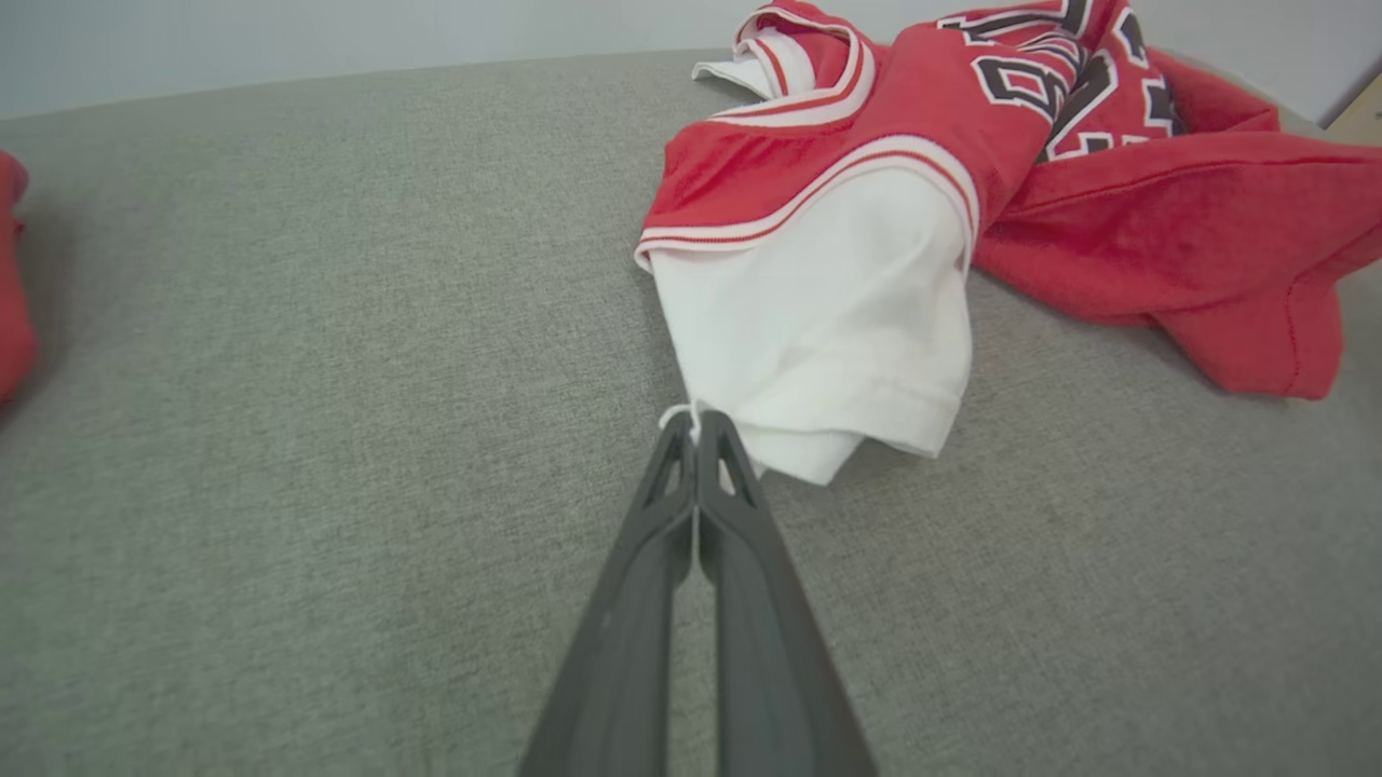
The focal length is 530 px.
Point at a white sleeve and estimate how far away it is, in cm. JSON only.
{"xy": [817, 319], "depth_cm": 12.5}
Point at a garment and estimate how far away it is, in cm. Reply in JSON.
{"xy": [842, 187], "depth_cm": 14.5}
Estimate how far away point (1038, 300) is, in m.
0.19
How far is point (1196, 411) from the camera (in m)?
0.17
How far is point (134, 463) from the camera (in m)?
0.13
